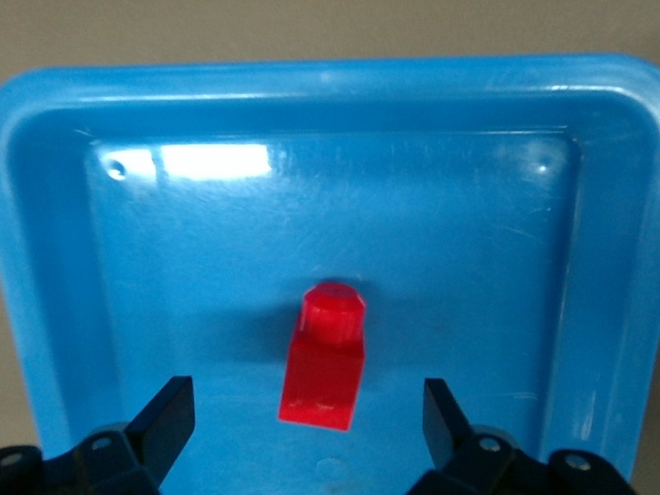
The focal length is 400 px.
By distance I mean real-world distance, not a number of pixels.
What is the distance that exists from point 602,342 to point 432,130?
0.116m

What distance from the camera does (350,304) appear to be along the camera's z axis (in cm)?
17.7

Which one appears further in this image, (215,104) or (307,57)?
(307,57)

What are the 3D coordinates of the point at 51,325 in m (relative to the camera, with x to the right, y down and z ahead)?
(-0.119, 0.031, 0.167)

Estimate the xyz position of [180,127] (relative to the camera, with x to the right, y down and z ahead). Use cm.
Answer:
(-6.2, -5.0, 16.1)

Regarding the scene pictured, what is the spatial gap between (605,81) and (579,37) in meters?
0.040

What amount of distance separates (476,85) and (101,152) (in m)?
0.157

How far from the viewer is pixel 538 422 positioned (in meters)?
0.203

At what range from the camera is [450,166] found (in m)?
0.174

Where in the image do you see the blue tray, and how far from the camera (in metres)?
(62, 206), 0.170 metres

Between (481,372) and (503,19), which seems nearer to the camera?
(503,19)

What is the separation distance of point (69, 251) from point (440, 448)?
17.0 centimetres

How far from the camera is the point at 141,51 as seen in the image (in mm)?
168

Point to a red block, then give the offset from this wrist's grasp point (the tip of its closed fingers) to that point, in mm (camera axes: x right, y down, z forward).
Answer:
(322, 361), offset (6, -15, 7)

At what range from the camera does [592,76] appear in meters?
0.134

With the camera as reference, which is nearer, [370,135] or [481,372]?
[370,135]

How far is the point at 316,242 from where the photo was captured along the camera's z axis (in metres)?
0.186

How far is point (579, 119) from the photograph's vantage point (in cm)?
15.3

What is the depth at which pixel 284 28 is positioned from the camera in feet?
0.537
